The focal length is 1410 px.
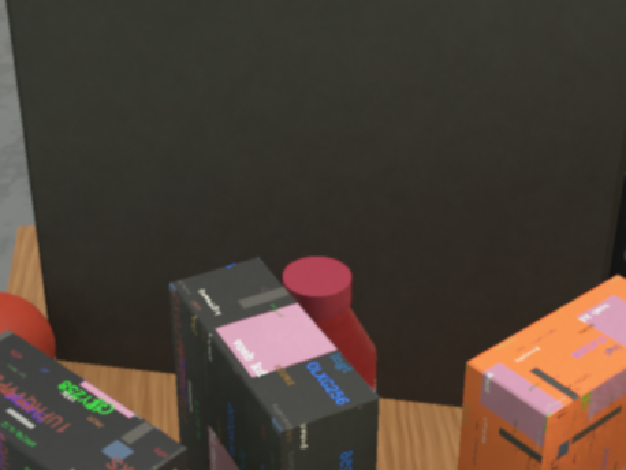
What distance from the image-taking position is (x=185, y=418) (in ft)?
1.977

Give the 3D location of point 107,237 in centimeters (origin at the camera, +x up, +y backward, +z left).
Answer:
(-0.1, -73.7, 10.8)

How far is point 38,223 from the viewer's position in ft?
2.428

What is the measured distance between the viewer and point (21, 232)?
0.898 meters

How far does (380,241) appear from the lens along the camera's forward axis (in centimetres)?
70.9

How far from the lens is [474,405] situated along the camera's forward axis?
20.46 inches

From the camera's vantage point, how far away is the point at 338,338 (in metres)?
0.617

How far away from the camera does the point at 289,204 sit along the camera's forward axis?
0.706 meters

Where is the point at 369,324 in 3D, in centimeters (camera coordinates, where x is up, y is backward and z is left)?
(-4.7, -74.0, -3.0)

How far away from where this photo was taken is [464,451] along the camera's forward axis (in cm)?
53.6

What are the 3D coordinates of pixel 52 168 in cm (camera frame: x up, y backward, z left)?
(3.4, -71.9, 13.3)

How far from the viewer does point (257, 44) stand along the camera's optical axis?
2.165ft
